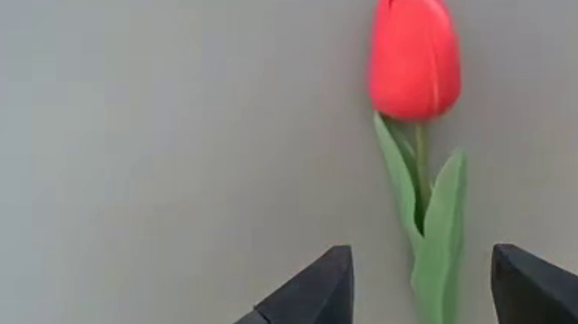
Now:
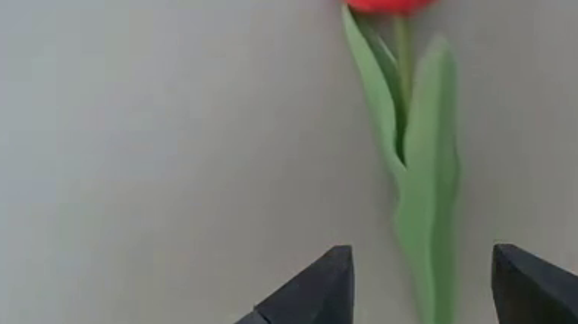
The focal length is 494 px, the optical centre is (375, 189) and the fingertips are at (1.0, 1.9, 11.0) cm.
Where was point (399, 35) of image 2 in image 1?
[418, 135]
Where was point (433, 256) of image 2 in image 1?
[440, 305]
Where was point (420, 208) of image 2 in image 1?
[432, 268]
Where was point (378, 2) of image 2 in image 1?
[405, 113]
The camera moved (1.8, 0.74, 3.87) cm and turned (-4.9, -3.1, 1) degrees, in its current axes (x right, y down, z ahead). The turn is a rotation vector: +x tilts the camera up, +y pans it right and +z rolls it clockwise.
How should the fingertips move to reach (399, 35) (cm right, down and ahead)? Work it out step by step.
In image 1: (418, 135)
Lens distortion: small
With the camera's turn undone = (418, 135) rotated by (4.9, 3.1, -1) degrees = (445, 90)
Disparity in y = 90 − 35 = 55 px
Pixels from centre = 90 − 189 = -99 px
Depth = (focal length × move down − pixels from centre × move ahead) ÷ disparity = (494 × 0.74 − (-99) × 3.87) ÷ 55 = (365.56 − (-383.13)) ÷ 55 = 748.69 ÷ 55 = 13.6 cm
Right of the camera = (x − centre x) × depth ÷ focal length = (399 − 375) × 13.6 ÷ 494 = 0.7 cm
Down from the camera = (y − centre y) × depth ÷ focal length = (35 − 189) × 13.6 ÷ 494 = -4.2 cm
Offset = (right, down, depth) − fingertips = (0.7, -4.2, 13.6) − (1.0, 1.9, 11.0) = (-0.3, -6.1, 2.6) cm
Between the fingers? no
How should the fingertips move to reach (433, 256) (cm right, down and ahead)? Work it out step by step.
In image 1: (440, 305)
Lens distortion: small
With the camera's turn undone = (440, 305) rotated by (4.9, 3.1, -1) degrees = (468, 261)
Disparity in x = 468 − 433 = 35 px
Pixels from centre = 468 − 375 = 93 px
Depth = (focal length × move right − pixels from centre × move ahead) ÷ disparity = (494 × 1.8 − 93 × 3.87) ÷ 35 = (889.2 − 359.91) ÷ 35 = 529.29 ÷ 35 = 15.1 cm
Right of the camera = (x − centre x) × depth ÷ focal length = (433 − 375) × 15.1 ÷ 494 = 1.8 cm
Down from the camera = (y − centre y) × depth ÷ focal length = (256 − 189) × 15.1 ÷ 494 = 2.0 cm
Offset = (right, down, depth) − fingertips = (1.8, 2.0, 15.1) − (1.0, 1.9, 11.0) = (0.8, 0.1, 4.1) cm
Between the fingers? no
